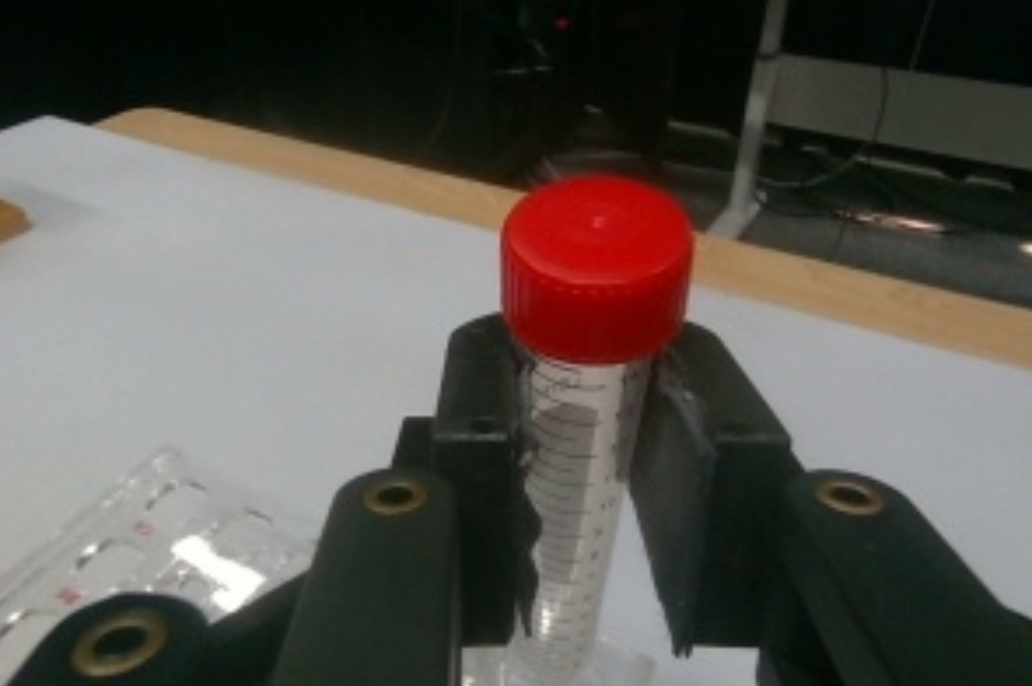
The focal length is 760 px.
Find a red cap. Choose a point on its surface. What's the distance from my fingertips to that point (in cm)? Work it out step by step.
Where the fingertips would meet: pixel (562, 382), depth ≈ 11.2 cm
Red cap: pixel (599, 232), depth ≈ 6.8 cm
Ahead = object depth - fingertip depth = 6.8 - 11.2 = -4.4 cm
Right of the fingertips ≈ 0.0 cm
Down from the fingertips ≈ -1.6 cm
Total distance = sqrt(ahead^2 + right^2 + down^2) = sqrt((-4.4)^2 + 0.0^2 + (-1.6)^2) = 4.7 cm
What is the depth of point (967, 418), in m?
0.341
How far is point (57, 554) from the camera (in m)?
0.195
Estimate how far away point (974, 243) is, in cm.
168.8
